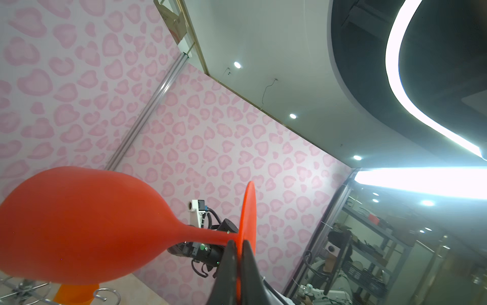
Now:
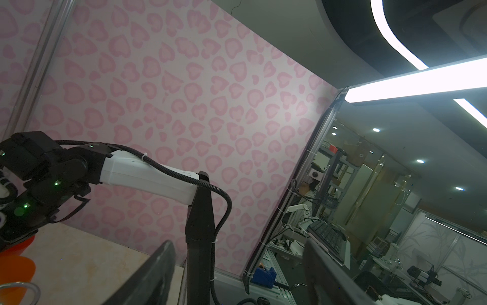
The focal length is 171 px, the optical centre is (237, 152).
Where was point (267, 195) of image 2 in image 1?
[282, 262]
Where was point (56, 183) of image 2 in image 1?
moved
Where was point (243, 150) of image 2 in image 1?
[261, 213]
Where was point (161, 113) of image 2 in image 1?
[199, 175]
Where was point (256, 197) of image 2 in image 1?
[271, 263]
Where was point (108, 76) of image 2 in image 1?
[168, 147]
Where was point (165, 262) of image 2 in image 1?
on the gripper
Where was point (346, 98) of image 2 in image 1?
[356, 179]
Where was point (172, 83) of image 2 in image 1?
[210, 154]
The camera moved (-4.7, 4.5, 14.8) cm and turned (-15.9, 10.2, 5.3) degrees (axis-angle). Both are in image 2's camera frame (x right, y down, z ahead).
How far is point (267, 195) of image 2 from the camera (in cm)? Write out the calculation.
Same point in image 1: (282, 262)
Lens distortion: small, but non-square pixels can throw off triangulation
Depth by eye ≈ 78.8 cm
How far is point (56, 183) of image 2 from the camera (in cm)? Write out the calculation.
Same point in image 1: it moved, so can't triangulate
Depth by eye ≈ 30.6 cm
